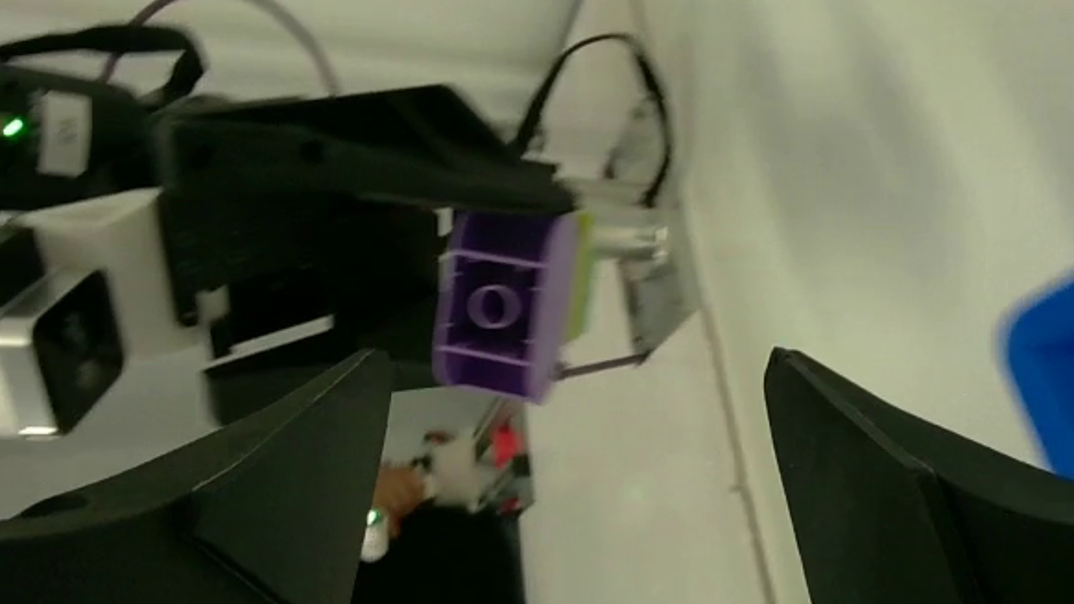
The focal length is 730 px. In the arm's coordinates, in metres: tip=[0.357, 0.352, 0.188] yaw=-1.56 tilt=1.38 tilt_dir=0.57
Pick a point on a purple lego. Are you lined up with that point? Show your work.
Purple lego: at (499, 338)
Spot straight below the gripper: (1009, 355)
Gap right in the picture ≈ -0.082 m
Gap up in the picture ≈ 0.006 m
Picture right, in the arm's axes = (cos(yaw), sin(yaw)) = (cos(-1.56), sin(-1.56)) = (0.011, -1.000)
Picture up, in the arm's axes = (-sin(yaw), cos(yaw)) = (1.000, 0.011)
Move = gap right × picture right + gap up × picture up = -0.082 × (0.011, -1.000) + 0.006 × (1.000, 0.011) = (0.005, 0.082) m
Goal = tip + move = (0.357, 0.352) + (0.005, 0.082) = (0.362, 0.434) m
Distance to move = √(0.005² + 0.082²) = 0.082 m
Lined up (within 0.02 m)? 0.082 ≥ 0.02, so no
